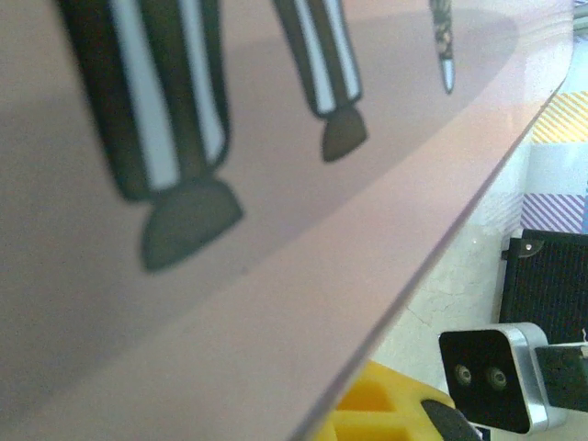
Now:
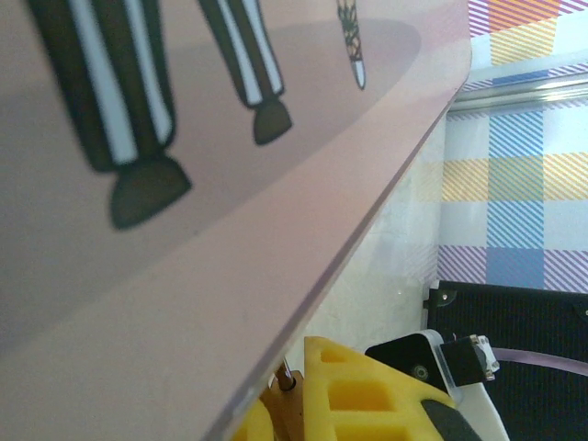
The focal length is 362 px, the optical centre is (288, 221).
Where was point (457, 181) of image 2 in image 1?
[552, 121]
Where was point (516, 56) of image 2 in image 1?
out of view
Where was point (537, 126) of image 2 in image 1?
out of view
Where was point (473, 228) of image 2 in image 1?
[569, 174]
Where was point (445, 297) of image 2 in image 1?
[529, 247]
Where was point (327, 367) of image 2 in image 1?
moved
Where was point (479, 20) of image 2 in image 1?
out of view
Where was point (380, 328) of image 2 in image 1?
[451, 272]
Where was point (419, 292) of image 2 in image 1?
[498, 242]
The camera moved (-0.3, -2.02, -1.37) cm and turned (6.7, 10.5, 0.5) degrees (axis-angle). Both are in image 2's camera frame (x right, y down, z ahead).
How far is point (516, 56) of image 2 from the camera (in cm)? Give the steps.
Same point in image 1: out of view, so can't triangulate
Depth ~ 61.3 cm
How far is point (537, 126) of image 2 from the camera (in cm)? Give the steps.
Same point in image 1: out of view, so can't triangulate
Depth ~ 67.0 cm
